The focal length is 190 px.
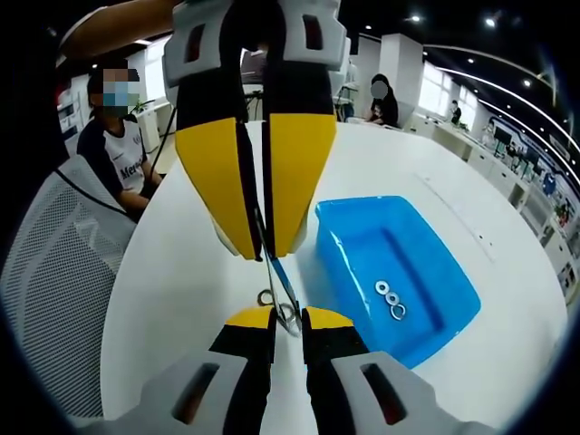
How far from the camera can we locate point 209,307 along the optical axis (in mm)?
153

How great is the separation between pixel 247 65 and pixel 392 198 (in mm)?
928

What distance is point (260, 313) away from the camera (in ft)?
0.300

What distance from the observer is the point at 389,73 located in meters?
2.698

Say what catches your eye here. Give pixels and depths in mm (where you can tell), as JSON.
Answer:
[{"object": "mesh chair", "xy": [62, 272]}, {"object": "blue container", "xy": [417, 244], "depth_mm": 186}]

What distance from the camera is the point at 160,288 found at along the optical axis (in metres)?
0.158

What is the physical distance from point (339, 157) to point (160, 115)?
4150 mm

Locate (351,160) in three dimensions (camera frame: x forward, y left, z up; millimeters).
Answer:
(405, -133, 138)

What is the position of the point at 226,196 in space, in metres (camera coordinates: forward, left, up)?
(0.055, 0.020, 0.008)

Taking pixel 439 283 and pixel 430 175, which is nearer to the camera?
pixel 439 283

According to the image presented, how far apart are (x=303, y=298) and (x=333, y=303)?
0.093 feet

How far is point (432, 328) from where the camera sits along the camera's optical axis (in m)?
0.133

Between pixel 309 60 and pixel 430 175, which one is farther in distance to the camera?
pixel 430 175

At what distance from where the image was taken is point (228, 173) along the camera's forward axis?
54 mm

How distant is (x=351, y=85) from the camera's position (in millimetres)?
1558

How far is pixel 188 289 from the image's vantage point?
16.3 centimetres

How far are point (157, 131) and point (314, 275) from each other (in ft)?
12.550

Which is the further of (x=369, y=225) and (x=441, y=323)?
(x=369, y=225)
